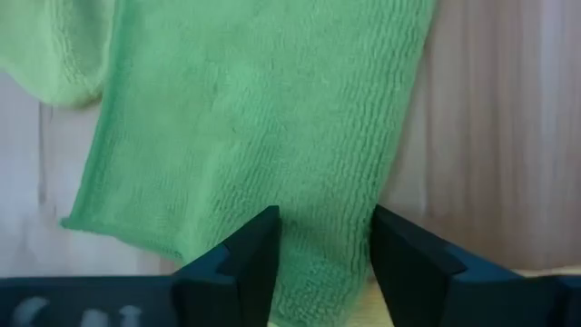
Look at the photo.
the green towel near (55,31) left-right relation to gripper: left
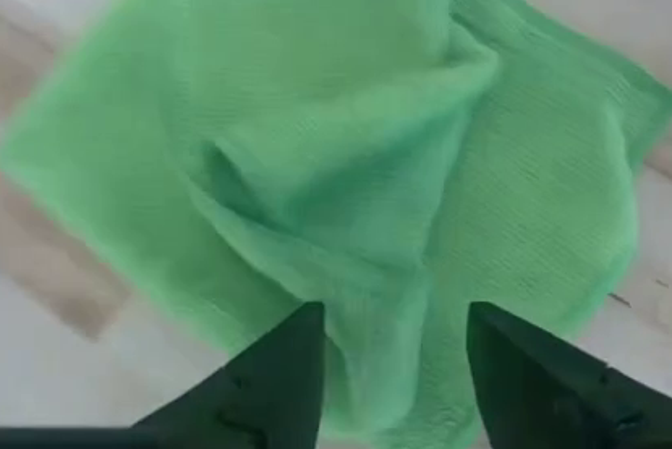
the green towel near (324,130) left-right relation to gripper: left
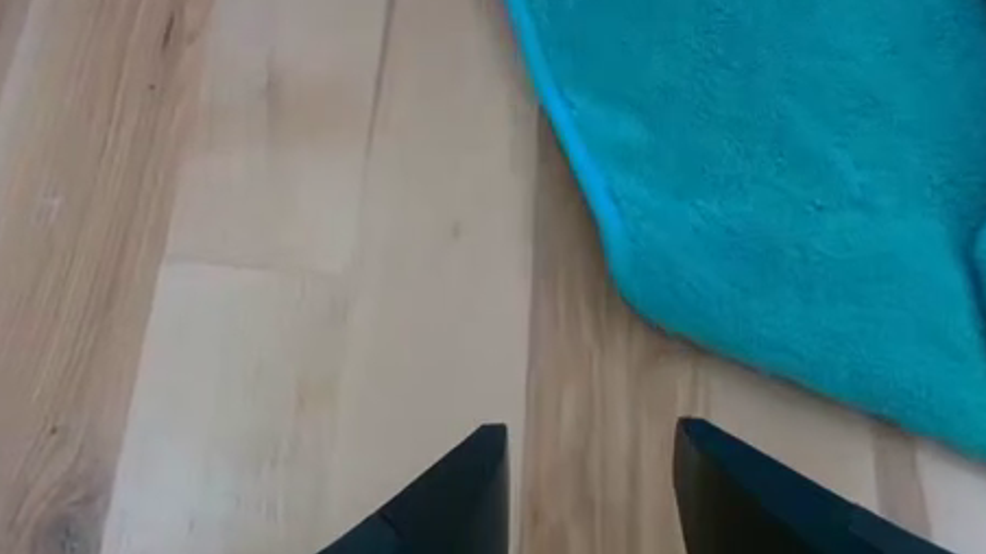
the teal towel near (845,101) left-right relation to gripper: right
